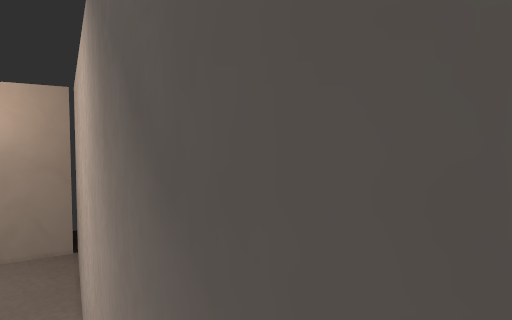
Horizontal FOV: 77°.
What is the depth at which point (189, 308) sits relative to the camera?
197mm

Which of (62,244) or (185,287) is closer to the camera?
(185,287)

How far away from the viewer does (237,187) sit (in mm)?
137

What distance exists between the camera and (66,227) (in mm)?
3747

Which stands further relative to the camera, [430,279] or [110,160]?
[110,160]

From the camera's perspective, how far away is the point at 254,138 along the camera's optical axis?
0.123 meters

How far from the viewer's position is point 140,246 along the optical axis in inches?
13.13

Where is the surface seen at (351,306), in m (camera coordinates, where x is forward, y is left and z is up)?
(0.082, -0.025, -0.038)

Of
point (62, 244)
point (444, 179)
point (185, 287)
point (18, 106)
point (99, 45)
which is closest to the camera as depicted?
point (444, 179)

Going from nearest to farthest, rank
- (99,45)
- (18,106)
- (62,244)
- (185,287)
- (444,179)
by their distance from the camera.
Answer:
(444,179)
(185,287)
(99,45)
(18,106)
(62,244)

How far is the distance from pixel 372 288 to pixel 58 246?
4435mm

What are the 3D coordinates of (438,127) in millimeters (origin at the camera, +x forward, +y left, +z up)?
(62, -35, 6)

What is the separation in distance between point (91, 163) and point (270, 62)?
1079 millimetres

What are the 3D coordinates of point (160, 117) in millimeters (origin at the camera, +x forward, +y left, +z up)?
(248, 74, 33)

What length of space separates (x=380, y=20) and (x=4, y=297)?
3.745 metres

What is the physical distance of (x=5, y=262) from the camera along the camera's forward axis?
348.5cm

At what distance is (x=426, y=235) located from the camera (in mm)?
64

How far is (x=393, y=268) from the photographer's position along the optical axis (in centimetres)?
7.1

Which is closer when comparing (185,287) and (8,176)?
(185,287)

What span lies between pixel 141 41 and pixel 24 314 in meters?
3.163

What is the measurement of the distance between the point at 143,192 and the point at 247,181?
21.4 cm

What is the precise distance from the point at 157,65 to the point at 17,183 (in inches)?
161.24

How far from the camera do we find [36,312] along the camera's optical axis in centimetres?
259.9
